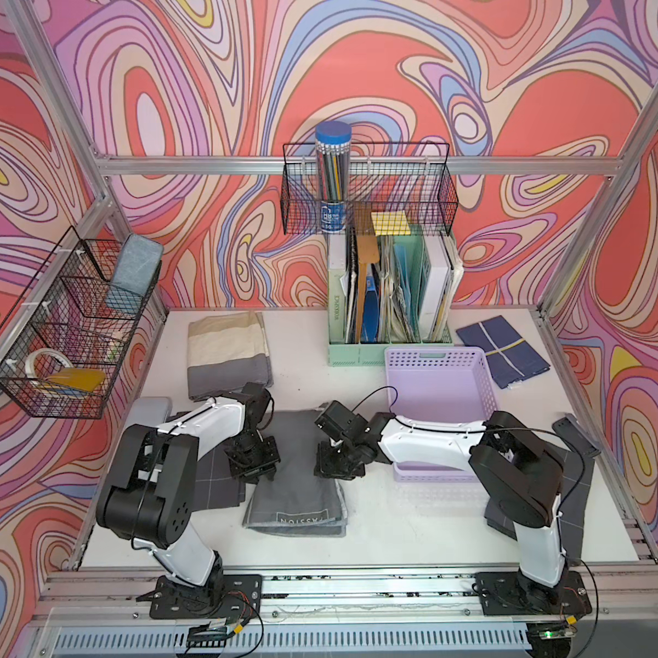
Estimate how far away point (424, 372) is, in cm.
107.2
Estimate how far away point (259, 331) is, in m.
1.150
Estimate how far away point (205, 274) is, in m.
1.171
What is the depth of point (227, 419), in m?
0.631
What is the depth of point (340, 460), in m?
0.785
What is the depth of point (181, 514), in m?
0.488
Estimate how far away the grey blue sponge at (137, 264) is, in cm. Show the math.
Edge pixels: (128, 290), (146, 237)
Real span ≈ 11.5 cm
Span in the image = √((146 - 128)² + (290 - 237)²) = 56 px
Focal length ≈ 400 px
Depth = focal length · real span / span in the image = 400 · 11.5 / 56 = 82.1 cm
